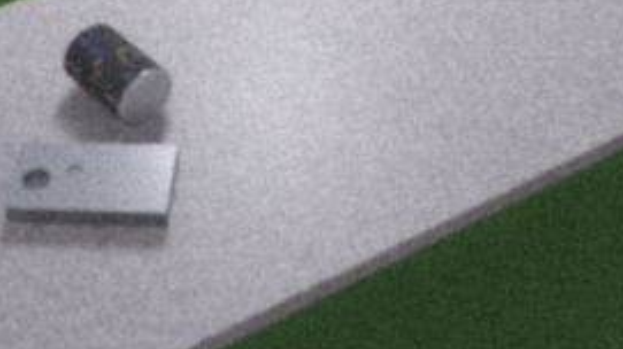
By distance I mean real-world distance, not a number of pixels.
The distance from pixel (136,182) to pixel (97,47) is 6.5 in.
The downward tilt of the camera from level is 52 deg.
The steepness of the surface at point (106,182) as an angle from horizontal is 0 deg.
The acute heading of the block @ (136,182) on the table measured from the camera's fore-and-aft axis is 88 deg.
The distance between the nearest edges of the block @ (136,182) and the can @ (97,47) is 1.2 in.
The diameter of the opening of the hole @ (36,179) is 1.2 in.
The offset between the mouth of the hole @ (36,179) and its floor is 0.5 in.
